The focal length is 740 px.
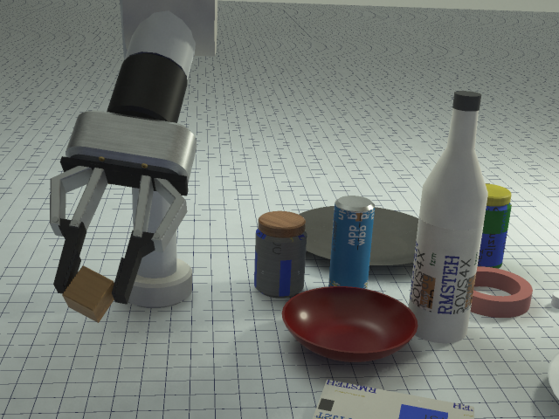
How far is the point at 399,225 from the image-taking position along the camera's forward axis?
1.23 meters

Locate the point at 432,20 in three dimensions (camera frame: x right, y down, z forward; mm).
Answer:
(926, -1143, 4453)

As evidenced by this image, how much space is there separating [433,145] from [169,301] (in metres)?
1.00

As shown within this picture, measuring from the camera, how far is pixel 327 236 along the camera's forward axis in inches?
46.94

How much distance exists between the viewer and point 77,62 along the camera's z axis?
8.551 ft

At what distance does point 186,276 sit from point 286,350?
0.18m

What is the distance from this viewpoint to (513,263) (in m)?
1.14

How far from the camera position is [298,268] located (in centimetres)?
98.4

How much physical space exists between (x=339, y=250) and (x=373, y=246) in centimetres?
19.9

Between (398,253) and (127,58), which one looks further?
(398,253)

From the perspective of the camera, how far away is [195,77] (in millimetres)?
2441

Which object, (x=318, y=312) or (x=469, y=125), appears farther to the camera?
(x=318, y=312)

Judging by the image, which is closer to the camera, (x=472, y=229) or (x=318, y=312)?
(x=472, y=229)

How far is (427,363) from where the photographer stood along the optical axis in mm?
858

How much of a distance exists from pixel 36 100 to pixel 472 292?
58.97 inches

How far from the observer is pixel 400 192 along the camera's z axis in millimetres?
1428

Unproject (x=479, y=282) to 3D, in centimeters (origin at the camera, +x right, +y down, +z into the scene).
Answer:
(28.6, 10.4, 105.2)

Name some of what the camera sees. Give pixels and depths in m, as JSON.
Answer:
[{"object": "bottle", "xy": [450, 231], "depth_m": 0.851}, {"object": "jar", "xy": [279, 254], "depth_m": 0.966}]
